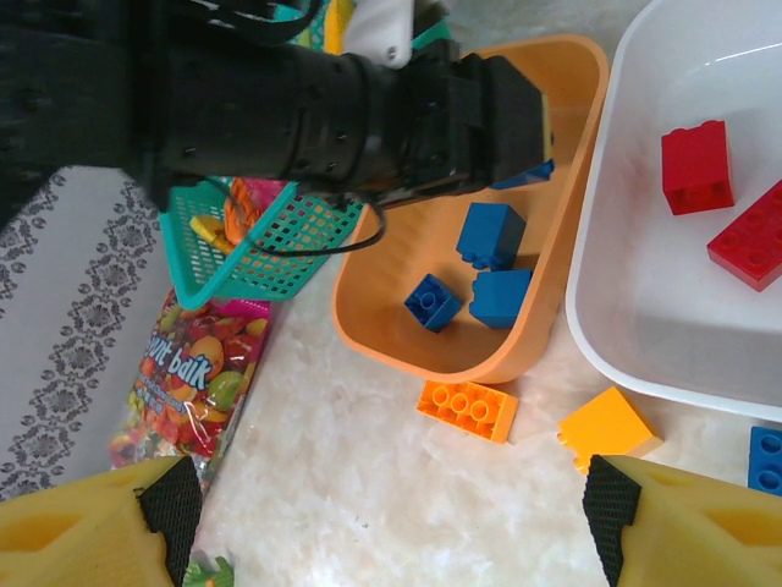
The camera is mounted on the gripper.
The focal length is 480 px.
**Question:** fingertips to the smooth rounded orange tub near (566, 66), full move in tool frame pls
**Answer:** Right by 12.2 cm, up by 7.3 cm and forward by 29.8 cm

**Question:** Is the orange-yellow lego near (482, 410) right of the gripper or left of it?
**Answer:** Right

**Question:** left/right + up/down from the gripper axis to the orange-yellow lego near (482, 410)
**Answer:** Right by 6.0 cm and down by 13.1 cm

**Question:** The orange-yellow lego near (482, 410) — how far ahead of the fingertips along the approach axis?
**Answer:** 18.4 cm

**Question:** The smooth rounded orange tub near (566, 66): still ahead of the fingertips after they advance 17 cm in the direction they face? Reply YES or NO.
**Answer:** YES

